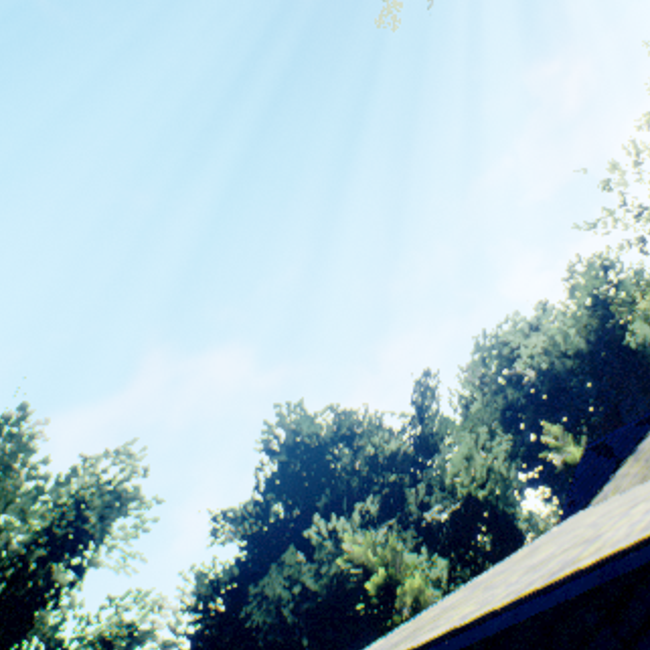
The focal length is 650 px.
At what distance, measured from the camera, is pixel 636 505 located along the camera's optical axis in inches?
432

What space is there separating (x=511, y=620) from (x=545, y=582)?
1.79 feet

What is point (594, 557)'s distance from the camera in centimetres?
678

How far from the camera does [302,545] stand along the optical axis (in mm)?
50245

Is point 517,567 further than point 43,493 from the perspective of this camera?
No

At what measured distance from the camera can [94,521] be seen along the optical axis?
106ft

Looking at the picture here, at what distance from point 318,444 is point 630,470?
36.5 meters

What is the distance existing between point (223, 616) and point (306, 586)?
9.80 meters

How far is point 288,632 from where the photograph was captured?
4263cm

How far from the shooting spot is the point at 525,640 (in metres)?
7.55

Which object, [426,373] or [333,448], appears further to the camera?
[426,373]

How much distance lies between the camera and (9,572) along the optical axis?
3460cm

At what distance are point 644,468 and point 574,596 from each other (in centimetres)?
1406

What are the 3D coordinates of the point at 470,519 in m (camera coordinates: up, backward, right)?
(-13.34, -48.49, 10.82)

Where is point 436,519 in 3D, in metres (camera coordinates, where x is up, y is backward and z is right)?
(-13.71, -50.32, 8.65)

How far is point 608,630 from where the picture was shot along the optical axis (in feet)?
23.1

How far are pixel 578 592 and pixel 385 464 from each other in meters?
46.7

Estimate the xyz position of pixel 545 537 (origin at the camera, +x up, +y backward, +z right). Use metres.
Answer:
(-4.99, -16.31, 5.47)

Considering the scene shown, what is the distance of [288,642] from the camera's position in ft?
141

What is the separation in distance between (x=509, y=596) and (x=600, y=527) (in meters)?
3.66

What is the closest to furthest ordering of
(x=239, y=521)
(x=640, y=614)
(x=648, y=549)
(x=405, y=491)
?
(x=648, y=549), (x=640, y=614), (x=405, y=491), (x=239, y=521)

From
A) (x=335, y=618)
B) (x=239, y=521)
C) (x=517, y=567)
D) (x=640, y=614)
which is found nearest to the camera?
(x=640, y=614)

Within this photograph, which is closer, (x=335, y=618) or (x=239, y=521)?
(x=335, y=618)
